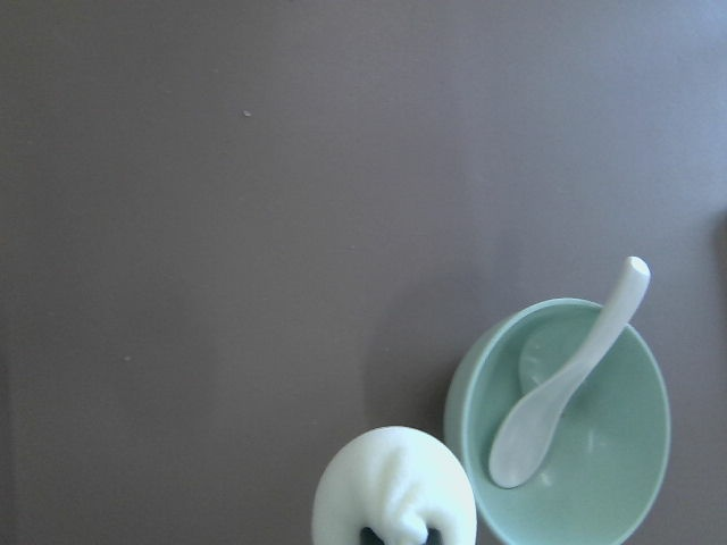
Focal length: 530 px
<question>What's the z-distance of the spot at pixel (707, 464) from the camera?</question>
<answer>14.7 in</answer>
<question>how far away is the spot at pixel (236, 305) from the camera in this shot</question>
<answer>11.0 in</answer>
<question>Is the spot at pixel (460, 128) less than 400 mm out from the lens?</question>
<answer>yes</answer>
